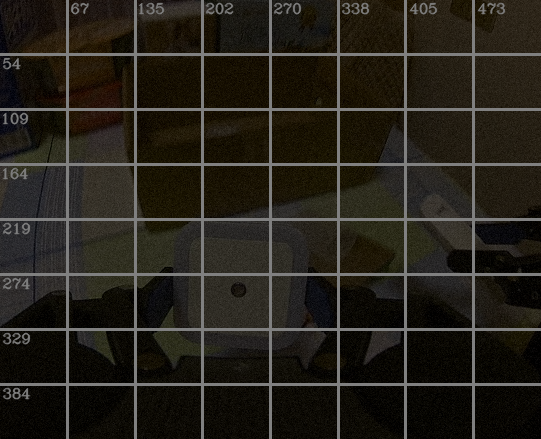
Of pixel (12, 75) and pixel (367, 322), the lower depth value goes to pixel (367, 322).
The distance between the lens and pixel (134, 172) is 27.8 centimetres.
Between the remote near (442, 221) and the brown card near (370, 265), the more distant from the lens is the brown card.
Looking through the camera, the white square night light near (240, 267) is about 13.4 centimetres away.
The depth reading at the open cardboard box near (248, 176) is 34.5 centimetres.
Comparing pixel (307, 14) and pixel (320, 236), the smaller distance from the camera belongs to pixel (320, 236).
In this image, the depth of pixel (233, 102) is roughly 49.6 centimetres.
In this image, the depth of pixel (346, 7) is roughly 66.1 centimetres.
